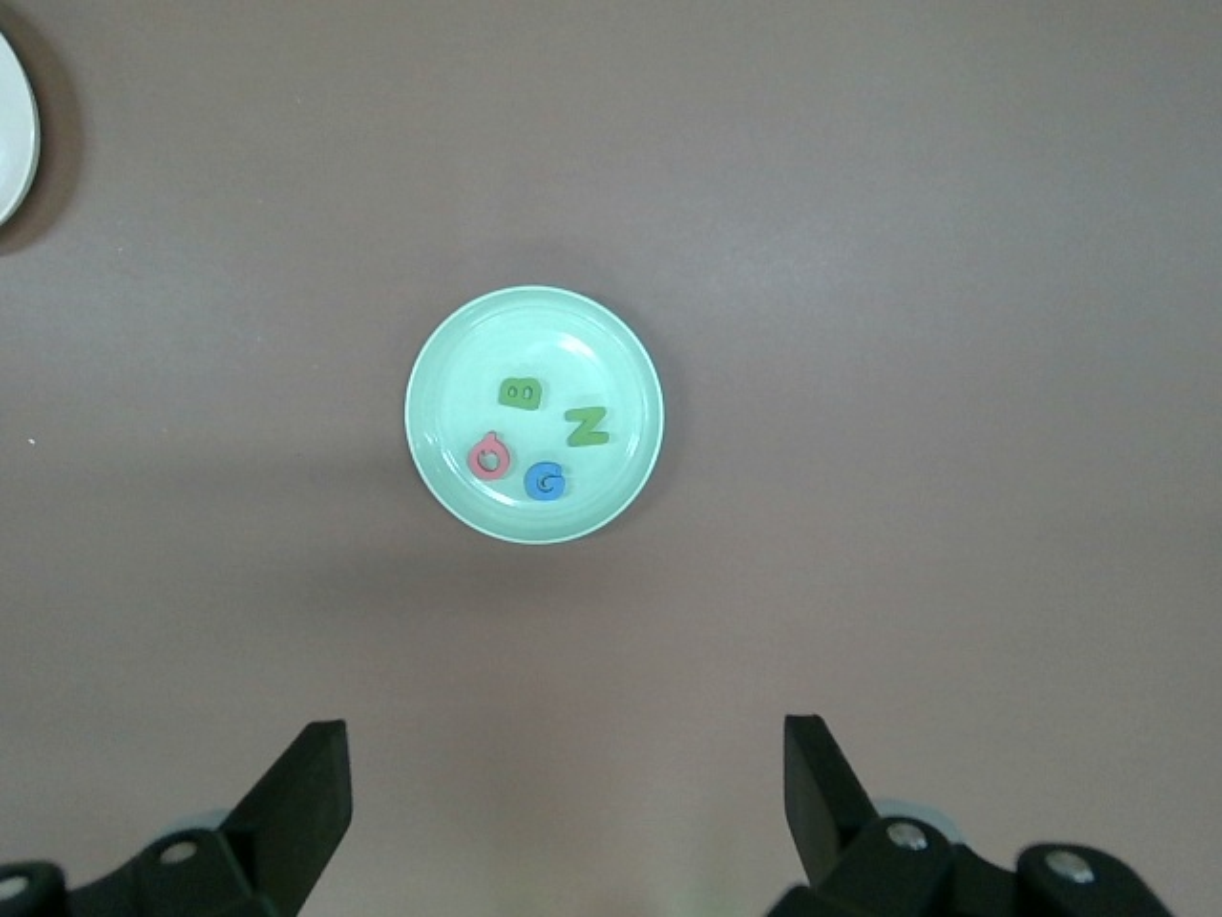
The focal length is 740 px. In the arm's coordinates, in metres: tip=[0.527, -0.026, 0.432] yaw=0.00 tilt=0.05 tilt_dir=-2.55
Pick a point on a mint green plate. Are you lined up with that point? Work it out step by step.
Mint green plate: pixel (531, 411)
Going straight down, the gripper lands at: (618, 459)
Offset right in the picture ≈ -0.069 m
Offset up in the picture ≈ 0.039 m
Picture right, in the arm's axes = (cos(yaw), sin(yaw)) = (cos(0.00), sin(0.00)) = (1.000, 0.000)
Picture up, in the arm's axes = (-sin(yaw), cos(yaw)) = (0.000, 1.000)
Move = offset right · picture right + offset up · picture up = -0.069 · (1.000, 0.000) + 0.039 · (0.000, 1.000) = (-0.069, 0.039) m
New position = tip + move = (0.527, -0.026) + (-0.069, 0.039) = (0.458, 0.013) m
Length of the move = √((-0.069)² + 0.039²) = 0.079 m
Lined up (within 0.02 m)? 0.079 ≥ 0.02, so no
